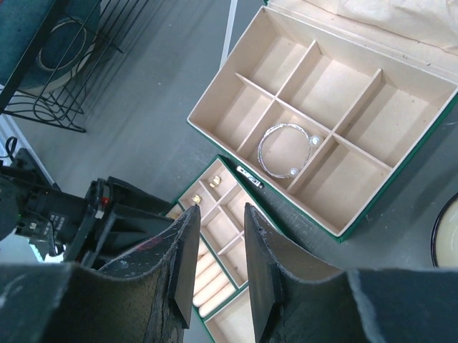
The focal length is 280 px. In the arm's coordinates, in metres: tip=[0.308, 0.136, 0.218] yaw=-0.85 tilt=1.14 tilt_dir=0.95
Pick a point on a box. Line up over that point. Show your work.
Box: at (298, 68)
Where the gripper would land: (300, 224)
Gap right in the image ≈ 0.015 m
Gap up in the image ≈ 0.177 m
Image right, in the arm's axes = (cos(yaw), sin(yaw)) = (cos(-0.85), sin(-0.85)) = (0.660, -0.751)
Image up, in the arm's axes = (-sin(yaw), cos(yaw)) = (0.751, 0.660)
Move = gap right × image right + gap up × image up = 0.015 × (0.660, -0.751) + 0.177 × (0.751, 0.660) = (0.143, 0.106) m
New position = tip + move = (0.308, 0.136) + (0.143, 0.106) = (0.451, 0.242) m
Length of the move = √(0.143² + 0.106²) = 0.178 m
Lined up to begin with (within 0.02 m)? 0.178 ≥ 0.02, so no
